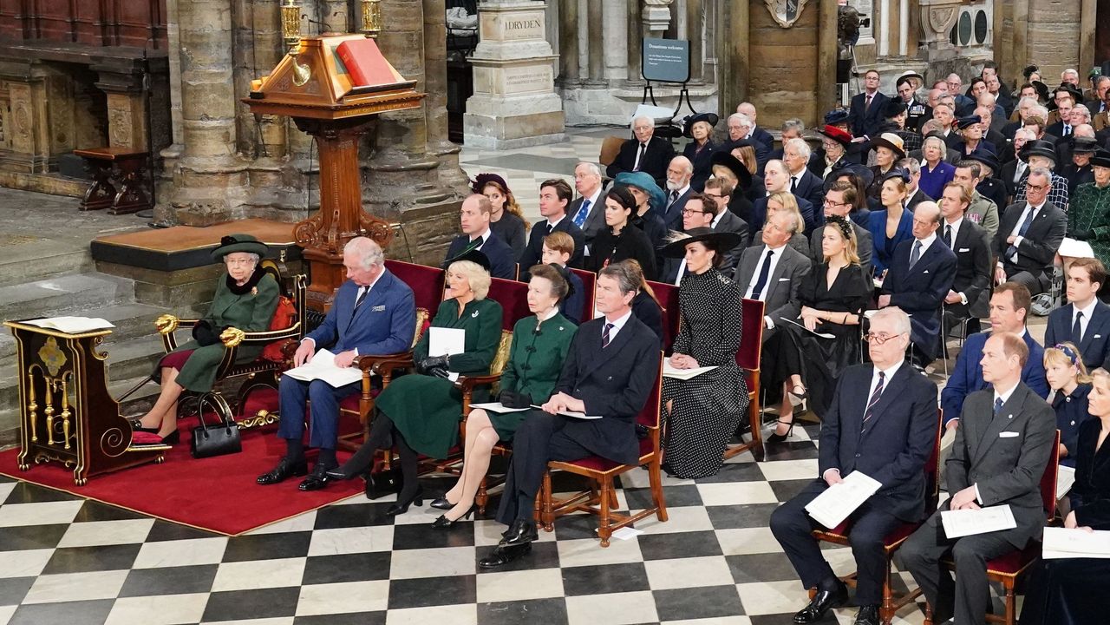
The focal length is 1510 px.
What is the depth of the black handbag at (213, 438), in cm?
835.2
